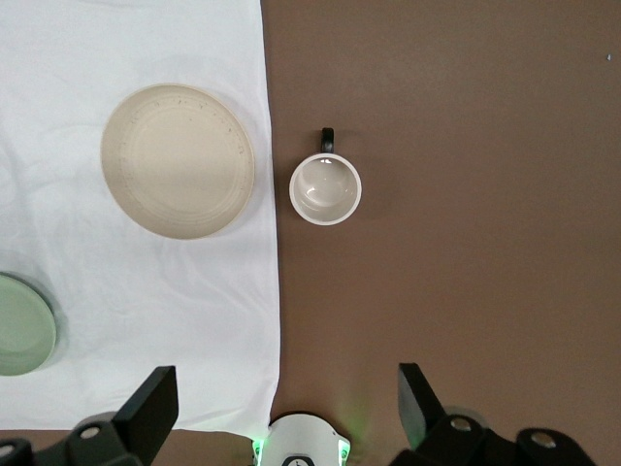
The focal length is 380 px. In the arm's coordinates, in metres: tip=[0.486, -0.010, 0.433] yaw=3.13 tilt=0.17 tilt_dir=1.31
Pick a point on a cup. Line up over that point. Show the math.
Cup: pixel (326, 184)
Spot straight below the gripper: (315, 194)
Error right in the image ≈ 0.018 m
Error up in the image ≈ 0.015 m
Image right, in the arm's axes = (cos(yaw), sin(yaw)) = (cos(3.13), sin(3.13)) = (-1.000, 0.012)
Image up, in the arm's axes = (-sin(yaw), cos(yaw)) = (-0.012, -1.000)
Move = error right * image right + error up * image up = 0.018 * (-1.000, 0.012) + 0.015 * (-0.012, -1.000) = (-0.018, -0.015) m
Goal = tip + move = (0.486, -0.010) + (-0.018, -0.015) = (0.468, -0.025) m
Length of the move = sqrt((-0.018)^2 + (-0.015)^2) = 0.023 m
Lined up already (within 0.02 m)? 0.023 >= 0.02, so no
